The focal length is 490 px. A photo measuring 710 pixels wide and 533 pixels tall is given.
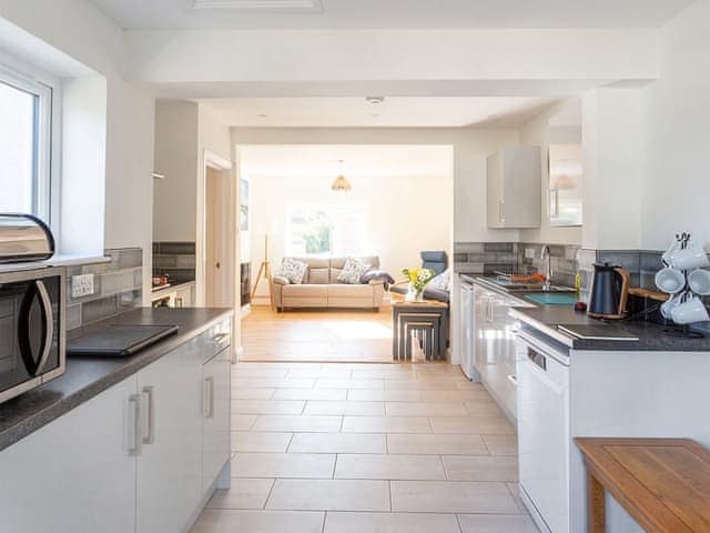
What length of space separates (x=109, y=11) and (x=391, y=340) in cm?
449

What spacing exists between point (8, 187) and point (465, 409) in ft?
10.1

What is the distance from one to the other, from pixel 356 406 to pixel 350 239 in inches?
234

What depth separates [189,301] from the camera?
3902mm

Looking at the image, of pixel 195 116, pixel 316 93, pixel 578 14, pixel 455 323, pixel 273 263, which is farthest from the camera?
pixel 273 263

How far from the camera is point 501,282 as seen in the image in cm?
381

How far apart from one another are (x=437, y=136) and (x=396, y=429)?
9.72ft

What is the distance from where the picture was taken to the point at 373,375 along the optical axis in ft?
14.5

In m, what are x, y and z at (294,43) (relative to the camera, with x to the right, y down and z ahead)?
(-0.32, -1.16, 2.55)

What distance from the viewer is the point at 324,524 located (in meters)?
2.14

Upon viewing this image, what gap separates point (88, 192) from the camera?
2.36m

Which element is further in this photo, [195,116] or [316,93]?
[195,116]

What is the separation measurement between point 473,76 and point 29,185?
2.22 meters

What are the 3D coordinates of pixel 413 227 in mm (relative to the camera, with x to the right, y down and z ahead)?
(1103, -746, 9242)

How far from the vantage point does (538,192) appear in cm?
429

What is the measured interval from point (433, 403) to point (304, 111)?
264 cm

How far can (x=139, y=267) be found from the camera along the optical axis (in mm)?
2701

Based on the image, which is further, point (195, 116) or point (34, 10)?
point (195, 116)

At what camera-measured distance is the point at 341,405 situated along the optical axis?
365 cm

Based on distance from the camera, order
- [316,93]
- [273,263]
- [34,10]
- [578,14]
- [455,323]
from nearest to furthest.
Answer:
1. [34,10]
2. [578,14]
3. [316,93]
4. [455,323]
5. [273,263]

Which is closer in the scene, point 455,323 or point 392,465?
point 392,465

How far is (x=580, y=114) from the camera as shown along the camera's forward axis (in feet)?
11.1

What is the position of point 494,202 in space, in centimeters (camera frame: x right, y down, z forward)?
(131, -60, 459)
